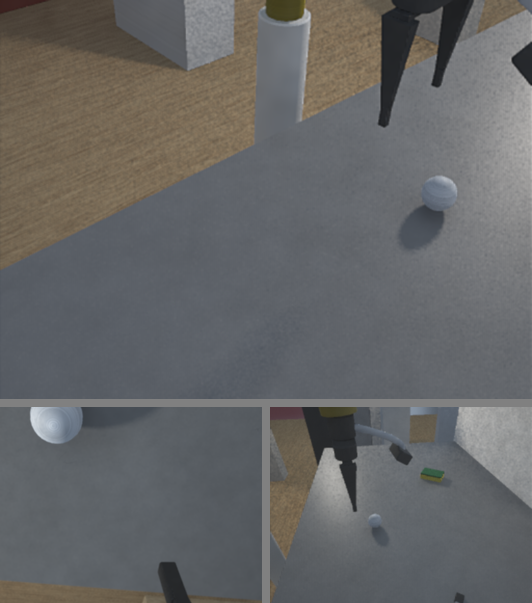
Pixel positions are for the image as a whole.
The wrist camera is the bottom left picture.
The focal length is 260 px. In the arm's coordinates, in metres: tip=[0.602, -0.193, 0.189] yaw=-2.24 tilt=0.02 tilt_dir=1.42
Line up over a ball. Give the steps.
Ball: at (56, 416)
Going straight down, the gripper lands at: (79, 464)
Gap right in the picture ≈ -0.013 m
Gap up in the picture ≈ 0.056 m
Picture right, in the arm's axes = (cos(yaw), sin(yaw)) = (cos(-2.24), sin(-2.24)) = (-0.620, -0.784)
Picture up, in the arm's axes = (-sin(yaw), cos(yaw)) = (0.784, -0.620)
Move = gap right × picture right + gap up × picture up = -0.013 × (-0.620, -0.784) + 0.056 × (0.784, -0.620) = (0.052, -0.025) m
New position = tip + move = (0.602, -0.193) + (0.052, -0.025) = (0.654, -0.218) m
Distance to move = √(0.052² + (-0.025)²) = 0.058 m
Lined up already (within 0.02 m)? 0.058 ≥ 0.02, so no
